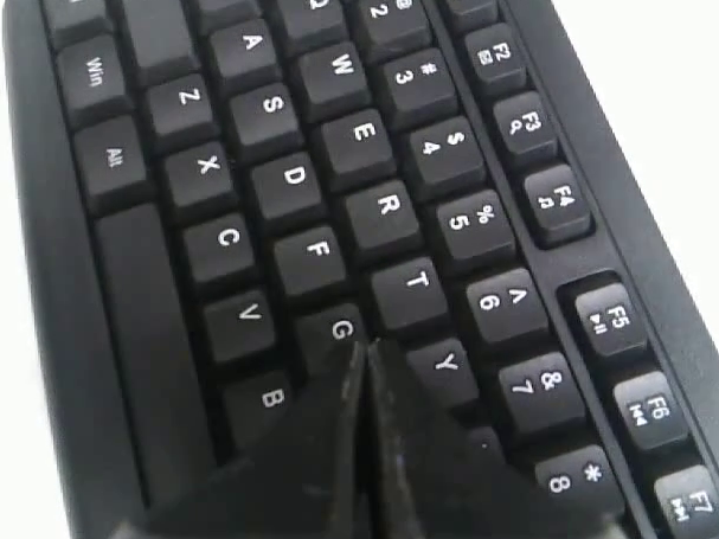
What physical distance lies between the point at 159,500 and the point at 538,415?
81mm

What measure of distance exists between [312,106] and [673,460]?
0.358 ft

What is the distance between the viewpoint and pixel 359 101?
0.463 feet

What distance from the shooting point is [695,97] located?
0.160m

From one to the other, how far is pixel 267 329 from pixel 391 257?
0.106ft

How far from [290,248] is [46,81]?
0.081 meters

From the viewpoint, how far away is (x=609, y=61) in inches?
6.39

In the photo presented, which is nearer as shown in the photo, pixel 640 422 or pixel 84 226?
pixel 640 422

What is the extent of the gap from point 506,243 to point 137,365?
0.284ft

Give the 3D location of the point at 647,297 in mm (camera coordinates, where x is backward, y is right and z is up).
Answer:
(-127, 62, -6)

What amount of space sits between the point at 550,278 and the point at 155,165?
9.7cm

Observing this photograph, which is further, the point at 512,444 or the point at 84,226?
the point at 84,226

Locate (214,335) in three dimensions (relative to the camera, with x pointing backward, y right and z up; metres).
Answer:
(-0.131, -0.032, -0.015)

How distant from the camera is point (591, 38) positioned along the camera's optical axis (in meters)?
0.164

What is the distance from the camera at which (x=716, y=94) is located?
0.524 ft

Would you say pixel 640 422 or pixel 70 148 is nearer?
pixel 640 422

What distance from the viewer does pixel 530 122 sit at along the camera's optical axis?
0.135 metres

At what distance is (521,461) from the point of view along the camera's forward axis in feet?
0.394

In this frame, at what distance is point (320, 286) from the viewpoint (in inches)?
5.17

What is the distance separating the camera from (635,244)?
0.130m

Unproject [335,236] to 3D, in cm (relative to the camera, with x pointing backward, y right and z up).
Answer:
(-13.4, -0.5, 0.8)
